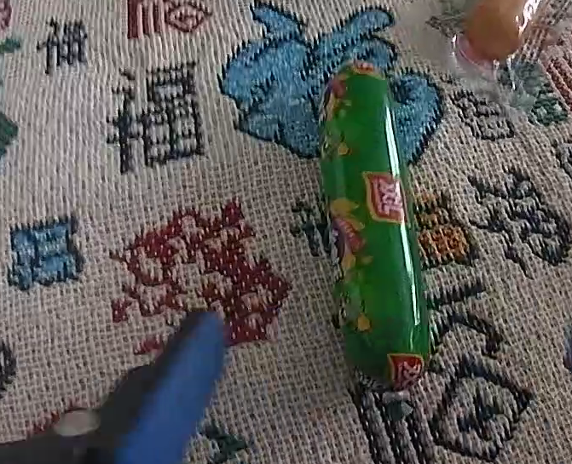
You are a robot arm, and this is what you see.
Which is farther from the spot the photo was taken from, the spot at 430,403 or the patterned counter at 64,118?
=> the patterned counter at 64,118
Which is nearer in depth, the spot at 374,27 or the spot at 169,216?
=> the spot at 169,216
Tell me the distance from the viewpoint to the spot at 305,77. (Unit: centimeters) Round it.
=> about 17 cm
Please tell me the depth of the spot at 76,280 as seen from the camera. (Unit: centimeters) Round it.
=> about 14 cm
